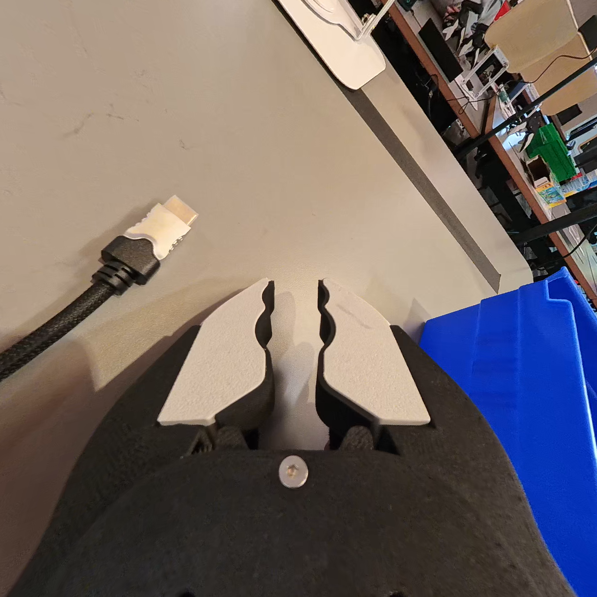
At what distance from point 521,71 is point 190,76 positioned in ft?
6.549

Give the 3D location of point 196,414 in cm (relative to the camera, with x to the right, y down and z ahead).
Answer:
(-2.6, 3.0, 6.4)

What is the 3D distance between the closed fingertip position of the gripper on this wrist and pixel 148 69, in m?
0.163

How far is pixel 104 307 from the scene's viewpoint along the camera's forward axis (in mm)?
112

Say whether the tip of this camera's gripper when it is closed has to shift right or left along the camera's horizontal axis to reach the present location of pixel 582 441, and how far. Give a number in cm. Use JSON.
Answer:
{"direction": "right", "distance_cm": 11.8}

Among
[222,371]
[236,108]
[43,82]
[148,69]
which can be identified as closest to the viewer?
[222,371]

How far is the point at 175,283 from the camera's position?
131 mm

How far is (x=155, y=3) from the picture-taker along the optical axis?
172mm

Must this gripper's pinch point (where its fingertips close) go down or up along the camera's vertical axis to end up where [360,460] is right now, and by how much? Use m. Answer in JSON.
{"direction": "down", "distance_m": 0.042}

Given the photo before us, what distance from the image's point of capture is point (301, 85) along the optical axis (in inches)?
9.46

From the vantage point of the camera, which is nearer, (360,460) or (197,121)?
(360,460)

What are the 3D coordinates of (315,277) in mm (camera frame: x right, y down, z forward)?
(12, -15, 184)

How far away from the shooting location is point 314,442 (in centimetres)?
14.8

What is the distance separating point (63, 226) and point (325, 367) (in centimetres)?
12.9

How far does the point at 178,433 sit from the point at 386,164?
1.062ft

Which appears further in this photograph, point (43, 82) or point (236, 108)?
point (236, 108)

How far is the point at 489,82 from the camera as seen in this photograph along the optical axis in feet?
4.117

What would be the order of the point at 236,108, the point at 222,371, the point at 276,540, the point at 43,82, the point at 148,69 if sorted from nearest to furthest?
the point at 276,540 → the point at 222,371 → the point at 43,82 → the point at 148,69 → the point at 236,108

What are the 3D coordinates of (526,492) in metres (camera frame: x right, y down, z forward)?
(0.097, 0.082, 0.106)

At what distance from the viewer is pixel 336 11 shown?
1.009 feet

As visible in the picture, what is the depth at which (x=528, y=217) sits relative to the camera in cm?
142.8

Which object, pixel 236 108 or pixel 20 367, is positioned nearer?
pixel 20 367

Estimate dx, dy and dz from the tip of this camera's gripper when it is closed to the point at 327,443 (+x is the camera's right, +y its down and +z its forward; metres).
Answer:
(0.019, 0.097, 0.008)

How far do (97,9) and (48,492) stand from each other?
0.249m

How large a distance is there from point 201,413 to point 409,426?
0.053 metres

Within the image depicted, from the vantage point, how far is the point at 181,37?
0.177 meters

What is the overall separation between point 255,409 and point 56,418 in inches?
3.29
